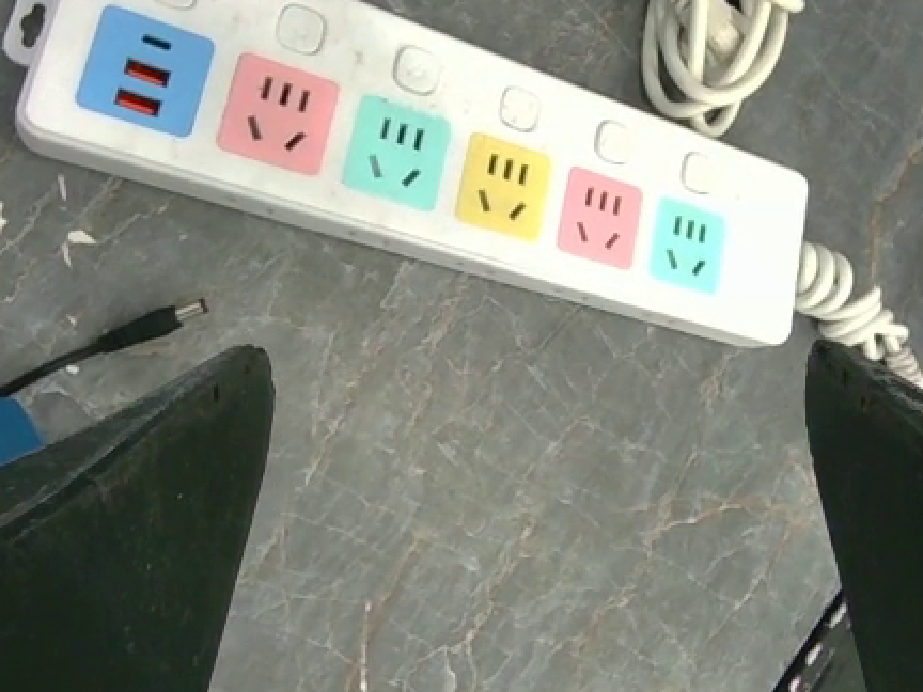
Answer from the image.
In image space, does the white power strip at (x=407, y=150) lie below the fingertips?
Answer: No
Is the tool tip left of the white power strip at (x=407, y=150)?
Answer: No
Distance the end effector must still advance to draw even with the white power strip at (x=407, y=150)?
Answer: 15.1 centimeters
